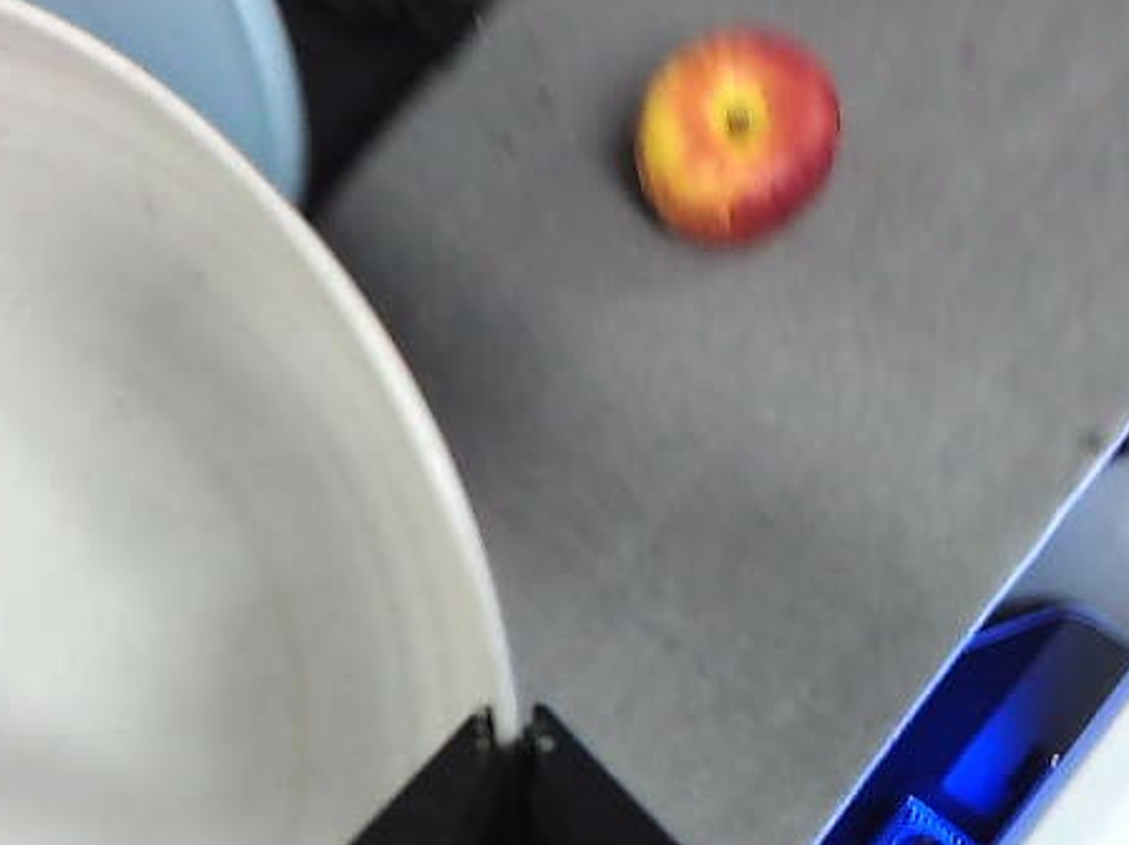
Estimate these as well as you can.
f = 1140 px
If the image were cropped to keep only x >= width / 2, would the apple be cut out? no
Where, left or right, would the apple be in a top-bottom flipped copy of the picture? right
